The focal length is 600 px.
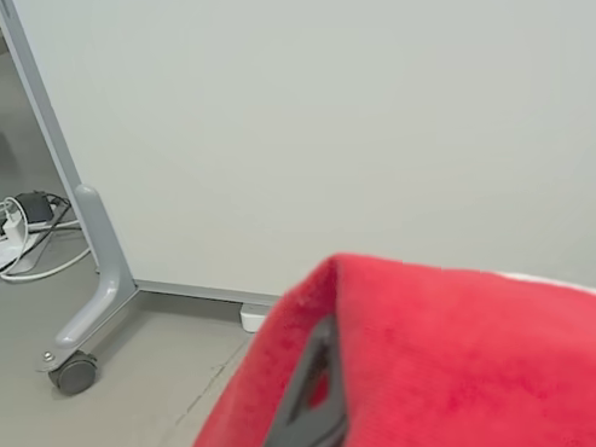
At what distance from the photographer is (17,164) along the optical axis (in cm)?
175.6

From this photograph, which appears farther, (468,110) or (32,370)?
(32,370)

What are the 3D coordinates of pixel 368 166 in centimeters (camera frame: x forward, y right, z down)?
(69.3, 8.1, -6.5)

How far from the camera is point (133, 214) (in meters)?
0.885

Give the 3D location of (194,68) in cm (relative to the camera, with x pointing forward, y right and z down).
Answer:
(72.2, -11.8, -17.6)

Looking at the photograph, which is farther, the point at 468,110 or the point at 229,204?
the point at 229,204

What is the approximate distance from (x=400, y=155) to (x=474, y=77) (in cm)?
11.7

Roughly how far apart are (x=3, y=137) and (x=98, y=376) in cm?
138.6

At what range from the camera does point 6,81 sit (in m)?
2.536

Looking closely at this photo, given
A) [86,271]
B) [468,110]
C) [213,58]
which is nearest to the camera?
[468,110]

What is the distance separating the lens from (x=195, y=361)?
0.868 metres

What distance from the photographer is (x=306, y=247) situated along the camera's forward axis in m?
0.787

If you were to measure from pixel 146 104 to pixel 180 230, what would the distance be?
17.9 centimetres

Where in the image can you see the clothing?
[556, 404]

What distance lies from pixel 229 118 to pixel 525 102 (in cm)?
34.1

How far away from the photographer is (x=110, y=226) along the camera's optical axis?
91.7 cm

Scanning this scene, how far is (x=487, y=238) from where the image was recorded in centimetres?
67.3

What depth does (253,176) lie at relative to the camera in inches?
30.11
